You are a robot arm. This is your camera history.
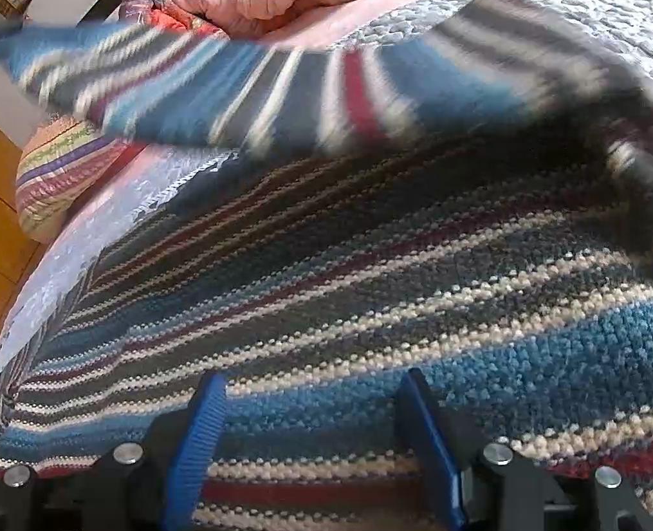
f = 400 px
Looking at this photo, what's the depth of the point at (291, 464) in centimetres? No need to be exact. 13 centimeters.
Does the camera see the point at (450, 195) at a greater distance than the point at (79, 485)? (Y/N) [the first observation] Y.
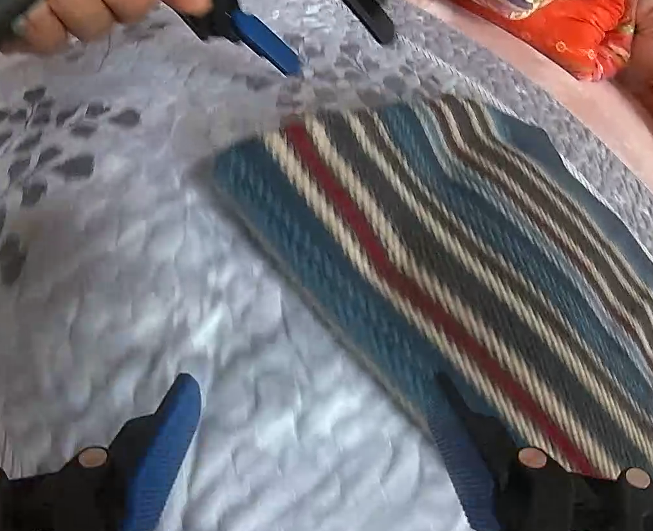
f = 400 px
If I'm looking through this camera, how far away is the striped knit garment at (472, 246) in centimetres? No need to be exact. 21 centimeters.
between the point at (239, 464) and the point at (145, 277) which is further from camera The point at (145, 277).
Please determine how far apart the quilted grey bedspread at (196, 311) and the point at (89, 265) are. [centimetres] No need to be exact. 6 centimeters.
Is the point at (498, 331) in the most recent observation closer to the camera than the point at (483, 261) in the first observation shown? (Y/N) N.
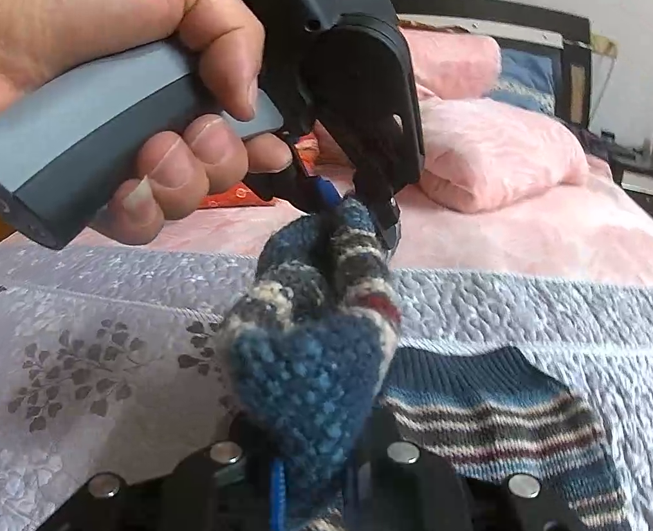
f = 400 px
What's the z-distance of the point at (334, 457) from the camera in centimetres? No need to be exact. 8 centimeters.
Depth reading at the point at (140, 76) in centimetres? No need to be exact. 9 centimeters.
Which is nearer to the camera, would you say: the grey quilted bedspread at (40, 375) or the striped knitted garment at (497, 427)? The striped knitted garment.
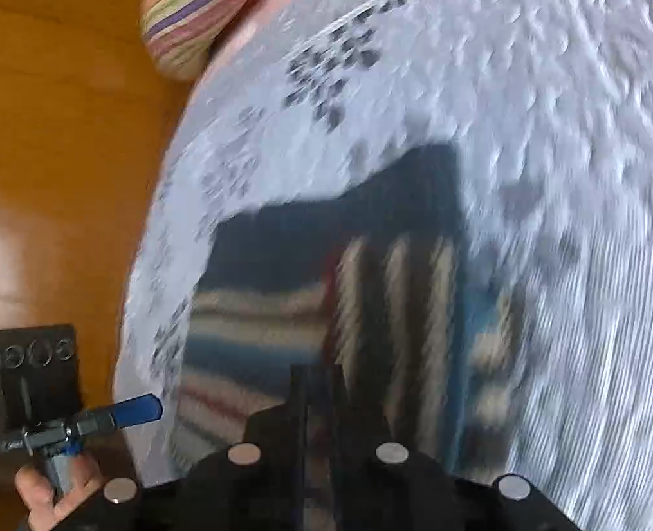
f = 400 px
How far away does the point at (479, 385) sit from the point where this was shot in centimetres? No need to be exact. 16 centimeters.
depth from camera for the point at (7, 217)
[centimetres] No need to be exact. 145 centimeters.
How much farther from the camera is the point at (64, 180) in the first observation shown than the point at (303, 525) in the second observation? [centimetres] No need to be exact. 56 centimeters.
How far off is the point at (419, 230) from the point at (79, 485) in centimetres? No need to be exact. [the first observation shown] 15 centimeters.
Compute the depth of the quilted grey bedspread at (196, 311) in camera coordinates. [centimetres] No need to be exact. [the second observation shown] 18 centimeters.
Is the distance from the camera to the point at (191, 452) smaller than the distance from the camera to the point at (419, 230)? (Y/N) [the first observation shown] Y.
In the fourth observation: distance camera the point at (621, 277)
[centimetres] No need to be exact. 12 centimeters.
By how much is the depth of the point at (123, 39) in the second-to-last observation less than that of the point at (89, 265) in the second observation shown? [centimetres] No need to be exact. 9 centimeters.
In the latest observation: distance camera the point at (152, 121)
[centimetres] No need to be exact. 192 centimeters.
